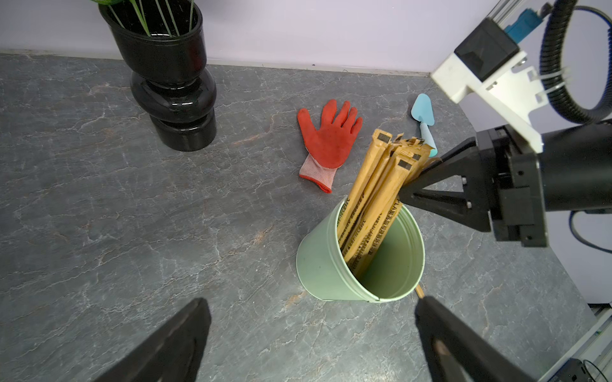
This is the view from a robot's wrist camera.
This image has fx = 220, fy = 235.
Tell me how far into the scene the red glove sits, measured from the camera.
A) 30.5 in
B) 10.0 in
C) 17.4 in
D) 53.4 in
C

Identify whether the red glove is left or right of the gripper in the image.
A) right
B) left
A

